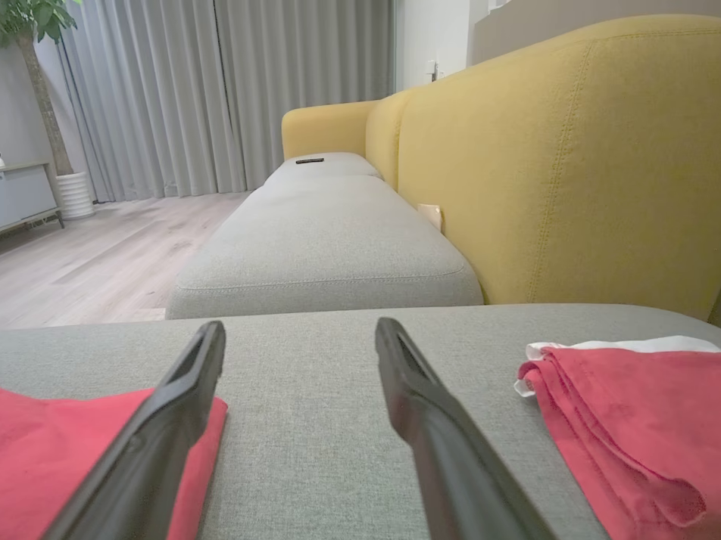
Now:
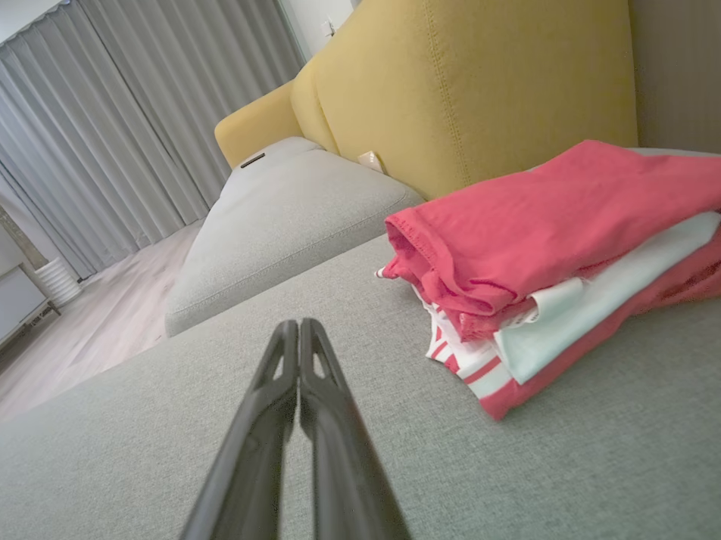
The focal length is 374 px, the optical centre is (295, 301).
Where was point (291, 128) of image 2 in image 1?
[356, 145]
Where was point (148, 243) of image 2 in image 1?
[174, 194]
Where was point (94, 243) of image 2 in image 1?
[124, 172]
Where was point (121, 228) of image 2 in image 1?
[155, 170]
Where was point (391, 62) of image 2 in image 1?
[507, 134]
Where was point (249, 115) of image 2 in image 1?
[321, 116]
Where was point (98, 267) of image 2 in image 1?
[118, 196]
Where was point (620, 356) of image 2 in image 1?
out of view
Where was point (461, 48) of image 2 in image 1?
[591, 154]
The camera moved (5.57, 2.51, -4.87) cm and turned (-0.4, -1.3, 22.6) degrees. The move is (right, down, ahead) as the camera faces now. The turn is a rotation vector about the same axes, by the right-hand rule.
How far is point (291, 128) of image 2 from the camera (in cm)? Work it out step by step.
In image 1: (356, 145)
Lens distortion: small
With the camera's turn undone = (356, 145) rotated by (0.4, 1.3, -22.6) degrees = (299, 128)
Shift in x = 299 - 291 = 8 px, too small to triangulate
Depth ≈ 269.9 cm
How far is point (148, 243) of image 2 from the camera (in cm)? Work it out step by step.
In image 1: (174, 194)
Lens distortion: small
With the camera's turn undone = (174, 194) rotated by (0.4, 1.3, -22.6) degrees = (151, 245)
Shift in x = 151 - 148 = 3 px, too small to triangulate
Depth ≈ 392.9 cm
